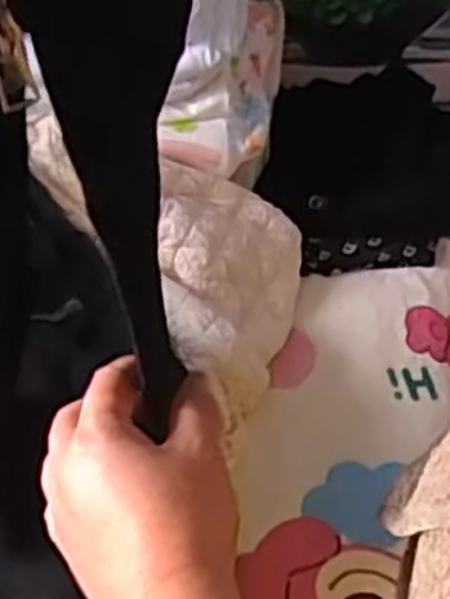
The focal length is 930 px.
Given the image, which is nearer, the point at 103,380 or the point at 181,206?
the point at 103,380

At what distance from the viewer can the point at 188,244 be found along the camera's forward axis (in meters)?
0.99

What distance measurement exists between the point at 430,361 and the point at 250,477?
240 mm

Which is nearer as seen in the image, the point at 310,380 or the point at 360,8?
the point at 310,380

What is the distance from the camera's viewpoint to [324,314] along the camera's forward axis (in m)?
1.06

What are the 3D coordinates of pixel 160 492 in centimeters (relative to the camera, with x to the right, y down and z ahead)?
(-2.6, 7.9, 37.5)

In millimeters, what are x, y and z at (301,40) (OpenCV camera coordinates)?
(101, -342, 1272)

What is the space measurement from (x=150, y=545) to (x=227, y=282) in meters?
0.66

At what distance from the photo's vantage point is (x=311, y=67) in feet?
4.27

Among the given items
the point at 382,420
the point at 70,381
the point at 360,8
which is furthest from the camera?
the point at 360,8

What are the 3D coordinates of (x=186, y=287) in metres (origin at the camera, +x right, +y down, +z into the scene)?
(-0.041, -0.012, 0.988)

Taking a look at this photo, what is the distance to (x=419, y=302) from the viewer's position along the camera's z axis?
1069 millimetres

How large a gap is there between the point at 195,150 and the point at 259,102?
3.83 inches

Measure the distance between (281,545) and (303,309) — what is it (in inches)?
11.27

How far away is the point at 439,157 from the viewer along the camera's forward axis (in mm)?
1128

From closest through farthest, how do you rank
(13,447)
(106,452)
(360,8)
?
(106,452)
(13,447)
(360,8)

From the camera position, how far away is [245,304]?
102.4 centimetres

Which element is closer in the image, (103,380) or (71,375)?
(103,380)

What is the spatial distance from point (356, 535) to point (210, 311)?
0.876 ft

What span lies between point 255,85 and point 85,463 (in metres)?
0.75

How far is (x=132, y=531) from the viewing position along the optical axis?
37.0cm

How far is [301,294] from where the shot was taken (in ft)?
3.54

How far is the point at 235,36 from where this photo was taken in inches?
40.64
